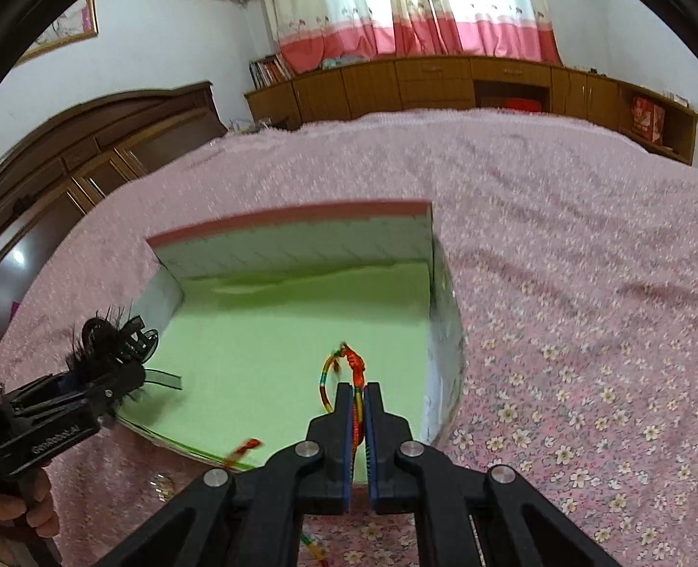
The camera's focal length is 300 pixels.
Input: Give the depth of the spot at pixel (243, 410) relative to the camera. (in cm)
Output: I'd estimate 18.6 centimeters.
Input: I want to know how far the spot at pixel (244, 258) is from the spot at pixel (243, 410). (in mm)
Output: Straight line: 123 millimeters.
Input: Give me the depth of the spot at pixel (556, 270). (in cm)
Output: Roughly 20.8 centimeters.
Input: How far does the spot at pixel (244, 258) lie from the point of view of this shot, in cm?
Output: Close to 24.1 centimeters.
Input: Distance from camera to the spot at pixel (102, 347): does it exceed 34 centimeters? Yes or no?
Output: no
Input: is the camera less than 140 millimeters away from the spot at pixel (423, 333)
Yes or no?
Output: no
